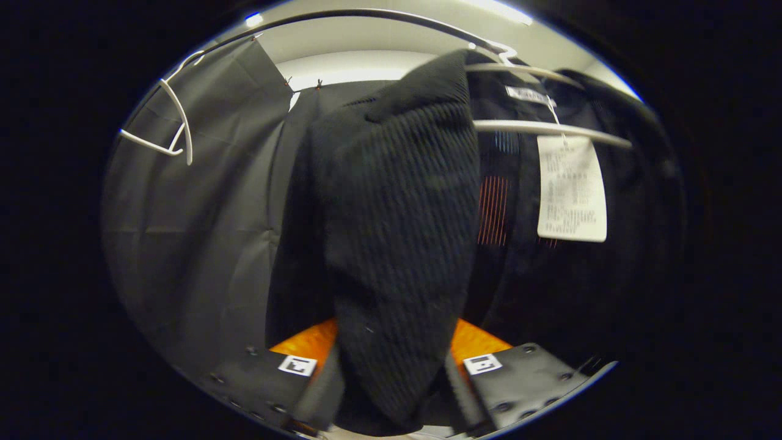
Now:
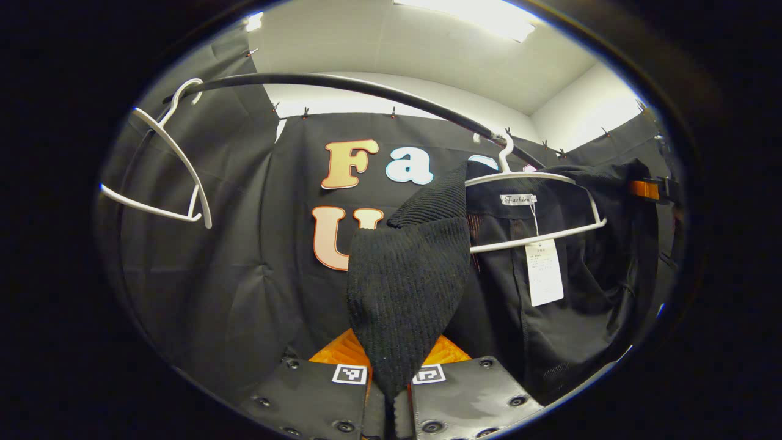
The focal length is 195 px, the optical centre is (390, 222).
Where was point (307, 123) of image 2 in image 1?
[321, 93]
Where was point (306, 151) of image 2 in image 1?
[319, 117]
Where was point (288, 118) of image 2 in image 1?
[301, 90]
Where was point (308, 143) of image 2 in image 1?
[322, 111]
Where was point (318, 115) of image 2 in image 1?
[332, 85]
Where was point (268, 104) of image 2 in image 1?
[280, 78]
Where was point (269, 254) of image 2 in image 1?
[277, 219]
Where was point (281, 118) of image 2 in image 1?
[295, 91]
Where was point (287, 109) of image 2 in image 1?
[300, 82]
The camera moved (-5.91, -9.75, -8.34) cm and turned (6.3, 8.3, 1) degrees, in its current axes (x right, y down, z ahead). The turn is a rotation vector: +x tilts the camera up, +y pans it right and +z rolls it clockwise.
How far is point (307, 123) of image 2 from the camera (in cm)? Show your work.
Same point in image 1: (321, 93)
Lens distortion: too large to triangulate
Depth ≈ 105.0 cm
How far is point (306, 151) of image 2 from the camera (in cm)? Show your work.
Same point in image 1: (319, 117)
Lens distortion: too large to triangulate
Depth ≈ 100.2 cm
